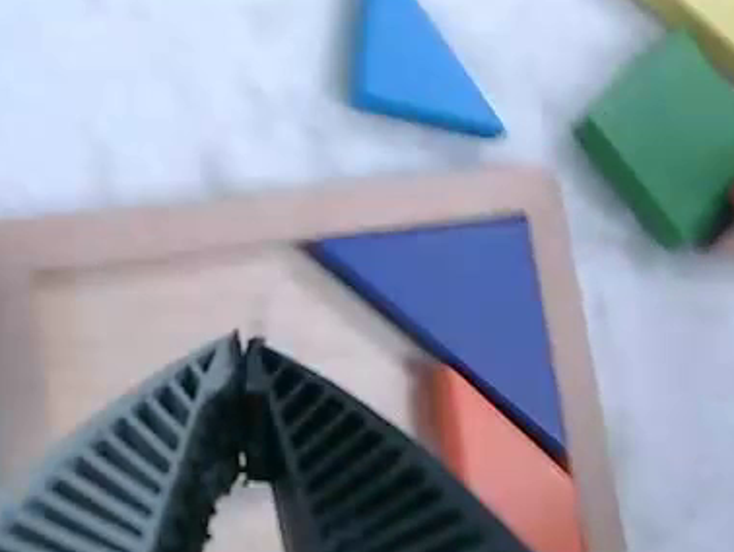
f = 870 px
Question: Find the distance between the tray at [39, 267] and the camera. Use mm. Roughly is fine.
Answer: Somewhere near 159 mm.

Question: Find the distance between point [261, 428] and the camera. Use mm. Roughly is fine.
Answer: Somewhere near 115 mm.

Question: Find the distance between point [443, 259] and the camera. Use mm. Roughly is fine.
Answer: Somewhere near 183 mm.

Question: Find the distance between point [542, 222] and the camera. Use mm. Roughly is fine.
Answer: Somewhere near 191 mm.

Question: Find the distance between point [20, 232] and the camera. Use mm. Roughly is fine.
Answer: Somewhere near 158 mm.

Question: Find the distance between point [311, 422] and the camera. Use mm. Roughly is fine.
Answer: Somewhere near 110 mm.

